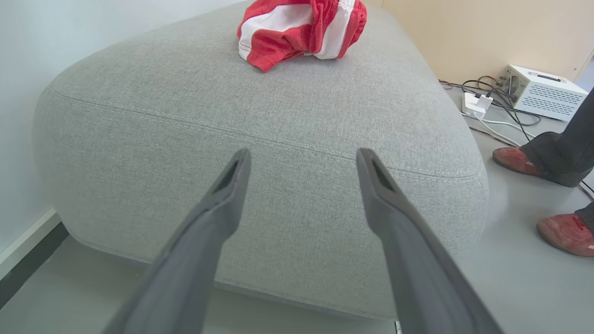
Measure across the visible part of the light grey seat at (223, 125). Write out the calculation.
Real size ~ 49.3 cm
Edge pixels: (53, 81), (488, 195)
Apparent size = sqrt((488 - 53)**2 + (195 - 81)**2) = 450 px
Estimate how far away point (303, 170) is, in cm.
25.9
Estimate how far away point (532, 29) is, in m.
1.311
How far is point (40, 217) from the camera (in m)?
0.399
